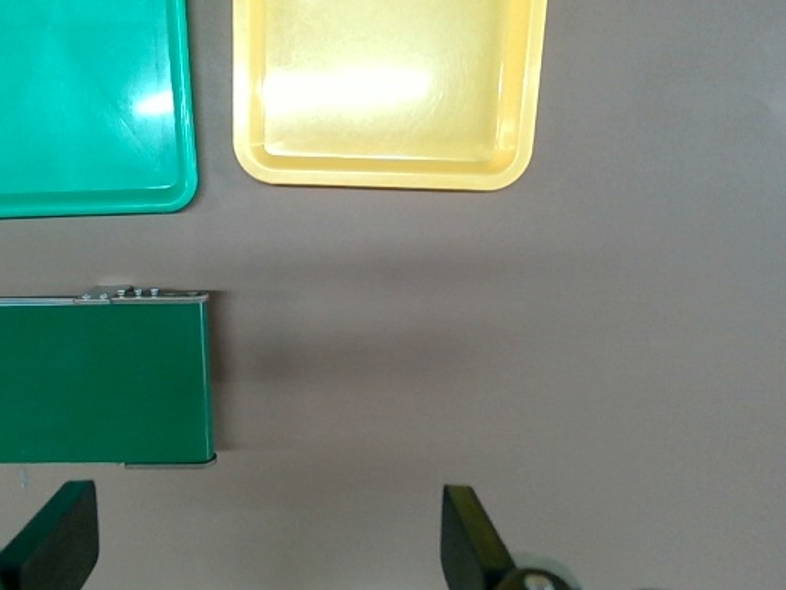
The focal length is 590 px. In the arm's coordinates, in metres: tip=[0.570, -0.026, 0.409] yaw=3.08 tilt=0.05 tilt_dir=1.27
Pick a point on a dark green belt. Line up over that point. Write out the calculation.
Dark green belt: at (14, 382)
Where the gripper would land: (303, 275)
Gap right in the image ≈ -0.257 m
Gap up in the image ≈ -0.081 m
Image right, in the arm's axes = (cos(yaw), sin(yaw)) = (cos(3.08), sin(3.08)) = (-0.998, 0.062)
Image up, in the arm's axes = (-sin(yaw), cos(yaw)) = (-0.062, -0.998)
Move = gap right × image right + gap up × image up = -0.257 × (-0.998, 0.062) + (-0.081) × (-0.062, -0.998) = (0.262, 0.065) m
Goal = tip + move = (0.570, -0.026) + (0.262, 0.065) = (0.832, 0.039) m
Distance to move = √(0.262² + 0.065²) = 0.270 m
Lined up before moving (within 0.02 m)? 0.270 ≥ 0.02, so no
